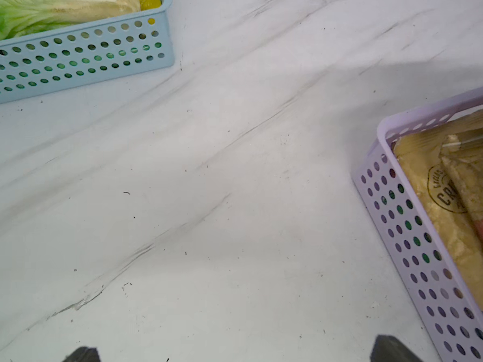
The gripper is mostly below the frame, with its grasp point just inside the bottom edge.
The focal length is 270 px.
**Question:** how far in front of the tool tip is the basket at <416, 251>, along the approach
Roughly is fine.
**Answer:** 14cm.

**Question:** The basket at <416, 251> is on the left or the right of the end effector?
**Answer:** Right.

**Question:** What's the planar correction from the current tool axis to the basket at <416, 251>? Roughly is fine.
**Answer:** 18cm right / 6cm down.

